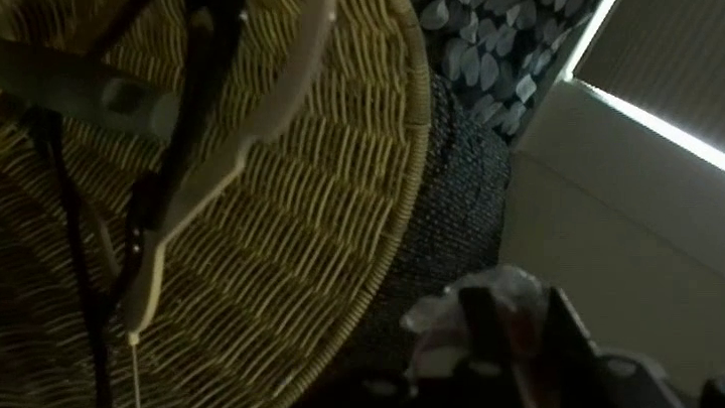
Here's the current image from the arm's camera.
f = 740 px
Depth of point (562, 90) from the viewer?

140.4 centimetres

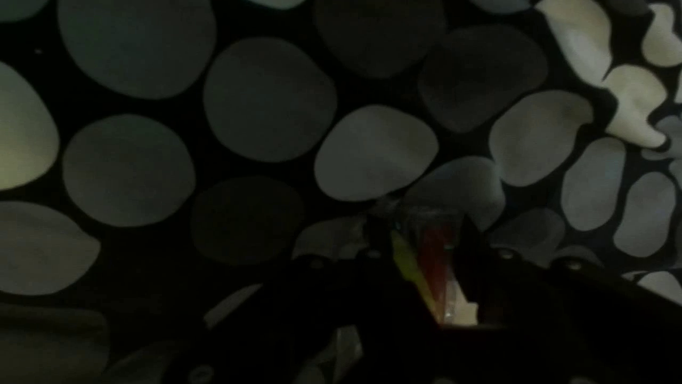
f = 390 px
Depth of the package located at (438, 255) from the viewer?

15.3 centimetres

